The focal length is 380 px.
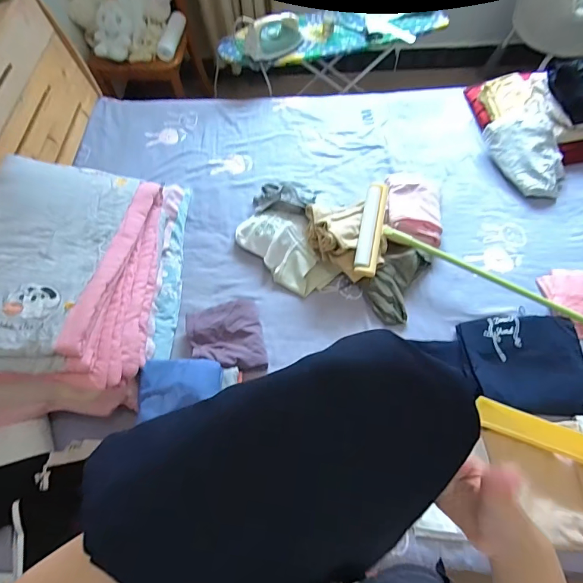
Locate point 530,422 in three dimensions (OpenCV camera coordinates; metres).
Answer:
(0.530, 0.290, 0.841)

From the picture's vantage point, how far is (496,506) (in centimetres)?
26.9

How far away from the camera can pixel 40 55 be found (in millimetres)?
1154

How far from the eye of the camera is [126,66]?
1648 mm

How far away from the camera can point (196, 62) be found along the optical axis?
6.242ft

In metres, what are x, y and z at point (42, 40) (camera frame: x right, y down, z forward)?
(-0.771, -0.776, 1.165)

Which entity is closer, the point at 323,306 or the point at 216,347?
the point at 216,347

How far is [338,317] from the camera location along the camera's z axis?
1072mm

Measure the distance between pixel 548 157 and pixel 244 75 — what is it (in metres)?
1.52

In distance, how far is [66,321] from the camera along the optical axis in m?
0.74

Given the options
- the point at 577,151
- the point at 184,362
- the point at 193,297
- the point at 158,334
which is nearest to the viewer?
the point at 184,362

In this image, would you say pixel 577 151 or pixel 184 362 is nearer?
pixel 184 362

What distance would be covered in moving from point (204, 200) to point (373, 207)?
0.55m

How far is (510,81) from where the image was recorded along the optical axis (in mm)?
1250

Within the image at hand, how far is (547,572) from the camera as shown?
28.5 cm

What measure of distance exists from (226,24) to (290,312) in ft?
4.95

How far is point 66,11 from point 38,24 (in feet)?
1.44

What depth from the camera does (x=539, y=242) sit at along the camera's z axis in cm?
109.8

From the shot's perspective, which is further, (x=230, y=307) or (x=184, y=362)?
(x=230, y=307)

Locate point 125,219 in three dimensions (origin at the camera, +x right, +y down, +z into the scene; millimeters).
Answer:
(-399, -172, 907)

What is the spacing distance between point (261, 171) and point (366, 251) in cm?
51.4

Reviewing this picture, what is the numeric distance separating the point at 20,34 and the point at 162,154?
19.07 inches

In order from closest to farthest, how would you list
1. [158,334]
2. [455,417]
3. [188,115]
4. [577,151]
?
[455,417] → [158,334] → [577,151] → [188,115]
